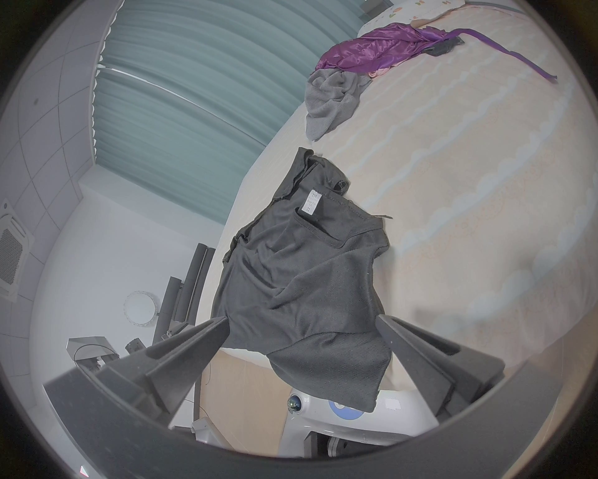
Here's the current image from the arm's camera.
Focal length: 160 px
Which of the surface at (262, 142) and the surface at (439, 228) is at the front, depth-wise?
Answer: The surface at (439, 228).
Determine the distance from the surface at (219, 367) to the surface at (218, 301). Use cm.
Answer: 149 cm.
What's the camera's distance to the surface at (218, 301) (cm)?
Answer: 51 cm.
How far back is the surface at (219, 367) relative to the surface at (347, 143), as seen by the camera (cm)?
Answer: 104 cm.
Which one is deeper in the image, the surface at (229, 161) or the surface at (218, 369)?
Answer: The surface at (229, 161).
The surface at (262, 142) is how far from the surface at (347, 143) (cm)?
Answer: 162 cm.
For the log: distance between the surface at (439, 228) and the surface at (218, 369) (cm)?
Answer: 207 cm.
